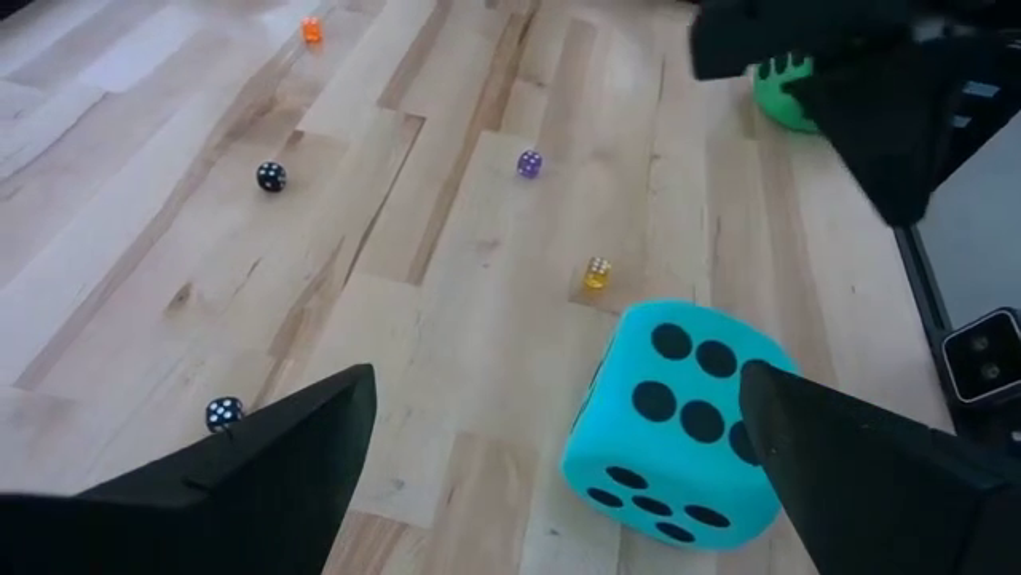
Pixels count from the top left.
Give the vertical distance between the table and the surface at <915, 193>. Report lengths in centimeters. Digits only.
12.3
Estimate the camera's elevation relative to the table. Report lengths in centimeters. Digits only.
25.6
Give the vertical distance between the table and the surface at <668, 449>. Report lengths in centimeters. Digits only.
7.6
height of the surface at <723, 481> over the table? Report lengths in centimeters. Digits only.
7.6
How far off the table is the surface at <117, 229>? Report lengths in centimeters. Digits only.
0.0
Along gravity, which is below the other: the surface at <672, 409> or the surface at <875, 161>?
surface at <672, 409>
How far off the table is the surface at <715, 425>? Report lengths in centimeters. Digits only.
7.8
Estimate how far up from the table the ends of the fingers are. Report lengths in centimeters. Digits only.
15.7
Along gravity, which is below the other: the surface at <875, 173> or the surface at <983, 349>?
surface at <983, 349>
